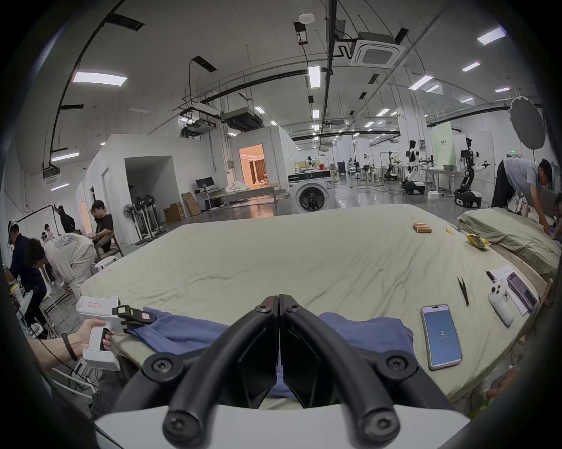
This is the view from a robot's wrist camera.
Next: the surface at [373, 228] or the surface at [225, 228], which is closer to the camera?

The surface at [373, 228].

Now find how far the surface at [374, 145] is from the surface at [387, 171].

1.54 meters.

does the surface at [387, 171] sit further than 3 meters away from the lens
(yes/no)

Yes.

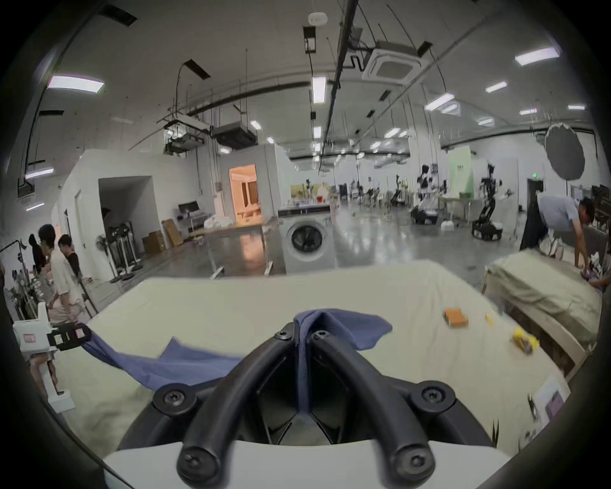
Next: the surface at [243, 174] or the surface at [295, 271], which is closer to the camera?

The surface at [295, 271].

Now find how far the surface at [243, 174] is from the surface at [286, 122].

3.86 meters.

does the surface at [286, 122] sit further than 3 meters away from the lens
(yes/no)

Yes.

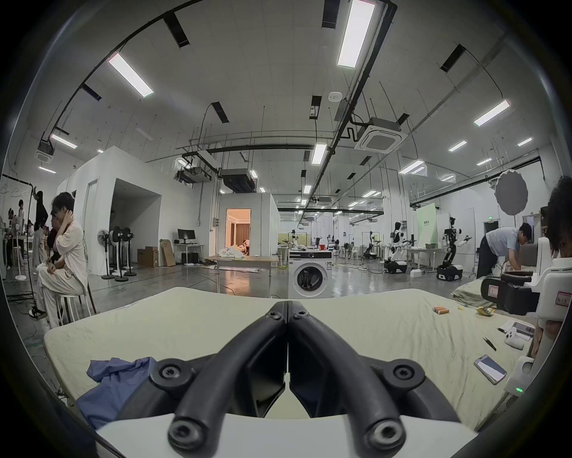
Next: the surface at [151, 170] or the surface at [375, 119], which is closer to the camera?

The surface at [375, 119].

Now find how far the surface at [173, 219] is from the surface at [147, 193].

1.36 meters.

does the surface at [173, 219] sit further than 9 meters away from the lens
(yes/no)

No.

